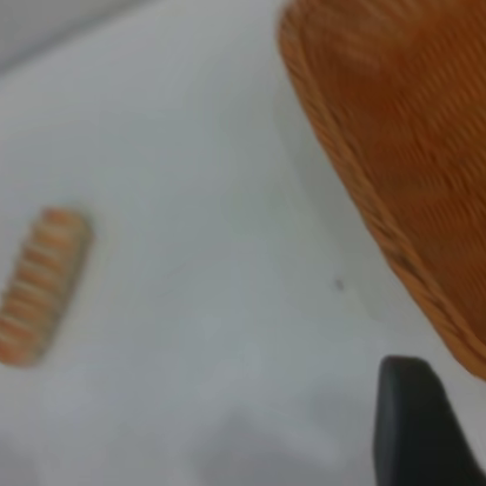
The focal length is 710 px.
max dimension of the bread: 14.4 cm
